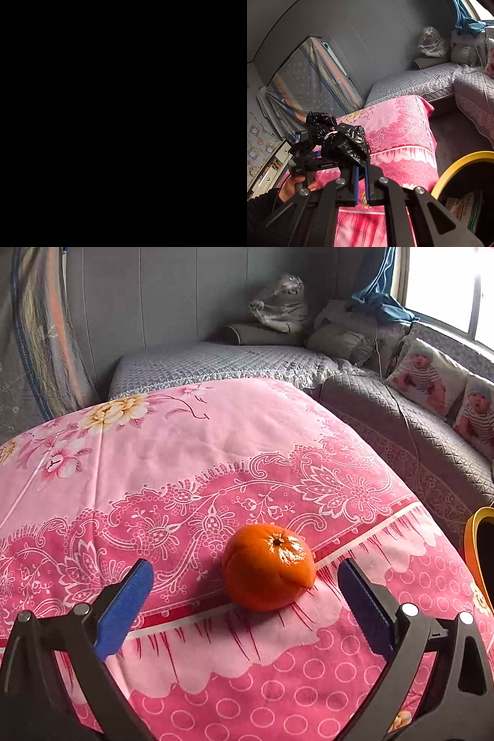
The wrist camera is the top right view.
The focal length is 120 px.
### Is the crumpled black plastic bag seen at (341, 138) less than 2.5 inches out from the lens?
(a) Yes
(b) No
(b) No

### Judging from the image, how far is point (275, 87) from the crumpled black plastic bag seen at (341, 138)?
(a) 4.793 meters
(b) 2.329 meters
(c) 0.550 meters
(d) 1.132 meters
(b) 2.329 meters

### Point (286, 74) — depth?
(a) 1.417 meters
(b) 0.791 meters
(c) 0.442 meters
(a) 1.417 meters

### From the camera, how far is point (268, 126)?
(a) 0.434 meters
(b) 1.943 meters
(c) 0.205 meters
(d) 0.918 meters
(b) 1.943 meters

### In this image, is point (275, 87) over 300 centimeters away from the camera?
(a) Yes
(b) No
(b) No

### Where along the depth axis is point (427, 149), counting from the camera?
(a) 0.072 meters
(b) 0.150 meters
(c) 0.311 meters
(c) 0.311 meters

